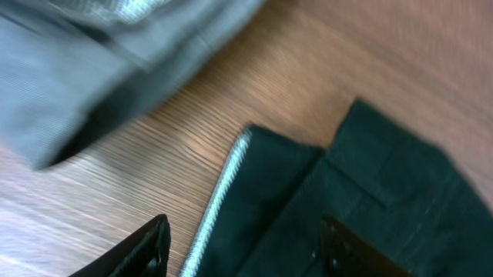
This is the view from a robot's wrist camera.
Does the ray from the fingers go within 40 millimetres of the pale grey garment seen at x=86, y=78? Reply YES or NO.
NO
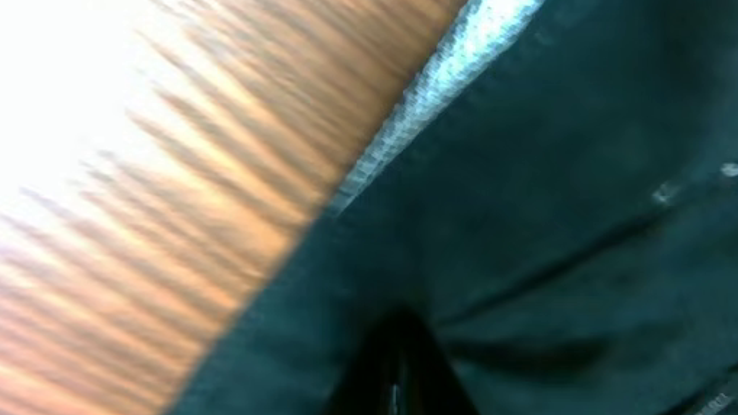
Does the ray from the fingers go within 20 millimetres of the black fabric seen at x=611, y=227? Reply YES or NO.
NO
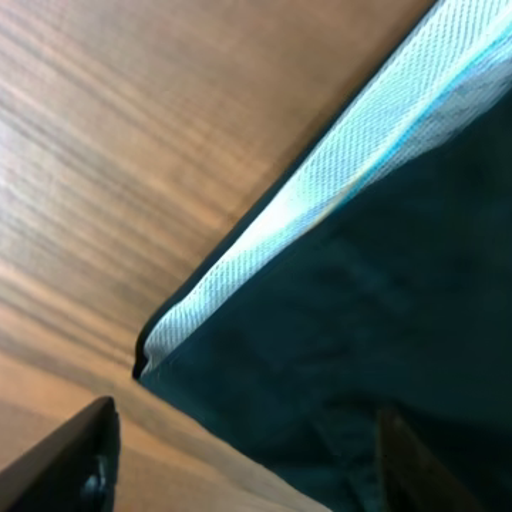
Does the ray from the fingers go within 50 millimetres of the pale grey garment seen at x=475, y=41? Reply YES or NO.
NO
